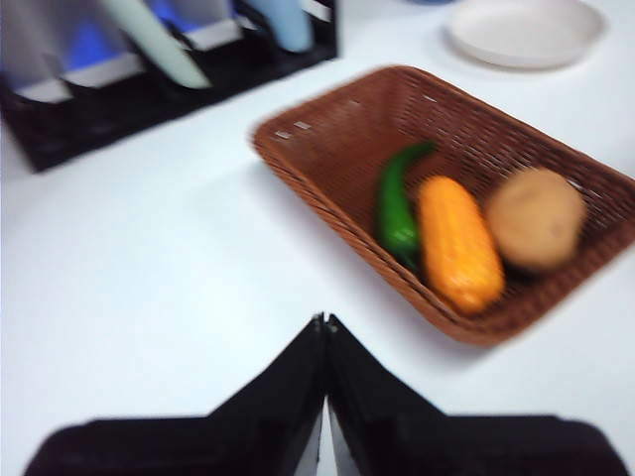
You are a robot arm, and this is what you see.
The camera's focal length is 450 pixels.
front-most of the tan potato near column 536, row 219, the green chili pepper near column 396, row 203 = tan potato
d(the basket near column 327, row 149, the green chili pepper near column 396, row 203) (meters) = 0.123
distance from the ridged orange corn near column 456, row 243 to the surface at column 296, row 274 (meters) = 0.141
the basket near column 327, row 149 depth from viewpoint (meters) = 0.452
the tan potato near column 536, row 219 / the surface at column 420, row 121 distance (meters) = 0.205
